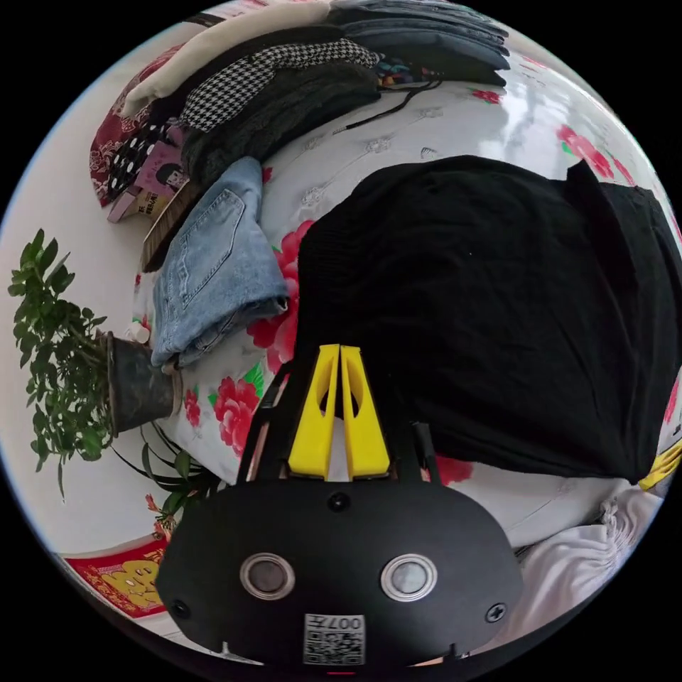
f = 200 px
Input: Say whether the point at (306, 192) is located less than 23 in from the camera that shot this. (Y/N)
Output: Y.
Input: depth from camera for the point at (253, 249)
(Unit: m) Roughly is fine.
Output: 0.19 m.
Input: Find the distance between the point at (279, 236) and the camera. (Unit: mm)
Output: 248 mm.
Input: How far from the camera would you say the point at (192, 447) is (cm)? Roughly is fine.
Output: 36 cm.
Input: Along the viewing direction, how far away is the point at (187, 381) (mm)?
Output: 365 mm.
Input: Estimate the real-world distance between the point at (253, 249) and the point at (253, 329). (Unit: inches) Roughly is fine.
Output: 5 in.
